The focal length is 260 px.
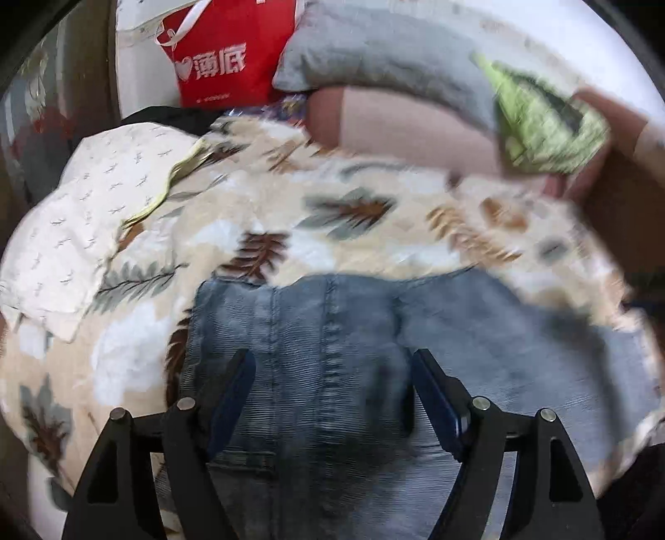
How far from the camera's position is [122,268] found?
0.22 metres

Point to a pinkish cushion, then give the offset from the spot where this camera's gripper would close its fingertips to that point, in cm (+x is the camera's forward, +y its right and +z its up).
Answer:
[407,129], offset (37.8, 18.2, 40.8)

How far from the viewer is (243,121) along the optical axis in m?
0.49

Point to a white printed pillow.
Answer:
[83, 216]

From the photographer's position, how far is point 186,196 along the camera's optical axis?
13.20 inches

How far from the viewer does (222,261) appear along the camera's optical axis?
227 mm

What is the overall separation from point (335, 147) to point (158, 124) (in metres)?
0.41

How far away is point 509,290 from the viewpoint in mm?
233

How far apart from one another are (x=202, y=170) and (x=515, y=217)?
2.051ft

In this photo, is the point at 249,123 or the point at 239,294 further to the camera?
the point at 249,123

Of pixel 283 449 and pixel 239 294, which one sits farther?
pixel 239 294

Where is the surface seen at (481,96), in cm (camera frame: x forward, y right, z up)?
(41.2, 36.7, 46.2)

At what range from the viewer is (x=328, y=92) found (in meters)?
0.49

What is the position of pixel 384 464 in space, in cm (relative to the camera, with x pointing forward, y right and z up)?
(11.0, 2.9, -9.6)

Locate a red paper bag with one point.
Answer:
[224, 54]

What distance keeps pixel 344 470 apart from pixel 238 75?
2.243 feet

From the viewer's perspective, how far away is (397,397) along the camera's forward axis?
13.7 cm

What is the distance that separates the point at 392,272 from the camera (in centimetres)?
25.7

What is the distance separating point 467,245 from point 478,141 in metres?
0.40

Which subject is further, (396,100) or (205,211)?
(396,100)

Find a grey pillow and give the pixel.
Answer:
(373,54)

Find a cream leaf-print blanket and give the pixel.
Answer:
[332, 216]
